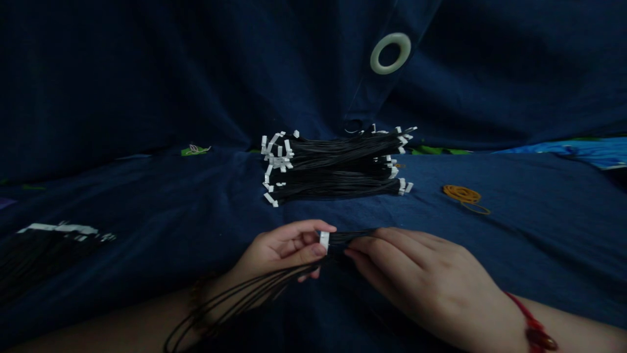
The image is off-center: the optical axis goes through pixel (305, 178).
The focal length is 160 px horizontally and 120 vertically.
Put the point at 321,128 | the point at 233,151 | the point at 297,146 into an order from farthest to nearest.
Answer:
the point at 233,151 → the point at 321,128 → the point at 297,146

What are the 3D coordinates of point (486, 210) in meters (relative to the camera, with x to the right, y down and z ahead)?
(0.330, 0.078, 0.283)

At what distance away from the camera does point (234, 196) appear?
0.32m

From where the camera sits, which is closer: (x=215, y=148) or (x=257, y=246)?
(x=257, y=246)

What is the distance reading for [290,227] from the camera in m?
0.16

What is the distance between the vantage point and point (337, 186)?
0.31 meters

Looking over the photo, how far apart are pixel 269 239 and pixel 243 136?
38.6 cm

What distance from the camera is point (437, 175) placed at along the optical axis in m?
0.38

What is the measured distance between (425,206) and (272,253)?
0.969 ft

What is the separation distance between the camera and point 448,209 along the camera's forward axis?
28.7cm

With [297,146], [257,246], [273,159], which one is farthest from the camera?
[273,159]

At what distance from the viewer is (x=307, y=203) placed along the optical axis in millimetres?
303

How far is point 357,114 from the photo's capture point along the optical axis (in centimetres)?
39.9

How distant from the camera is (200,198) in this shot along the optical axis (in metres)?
0.31

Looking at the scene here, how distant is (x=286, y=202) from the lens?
0.986 feet

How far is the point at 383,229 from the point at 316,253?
2.71 inches

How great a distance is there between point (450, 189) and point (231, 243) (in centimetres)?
44.2

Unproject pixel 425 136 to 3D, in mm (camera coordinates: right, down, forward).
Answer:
(353, -165, 459)

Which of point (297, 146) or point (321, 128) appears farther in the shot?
point (321, 128)

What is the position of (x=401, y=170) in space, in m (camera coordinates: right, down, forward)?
(0.252, -0.025, 0.406)

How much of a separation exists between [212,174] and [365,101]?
0.43 m

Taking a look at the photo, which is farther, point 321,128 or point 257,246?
point 321,128

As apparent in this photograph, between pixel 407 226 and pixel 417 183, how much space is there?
17.0 centimetres
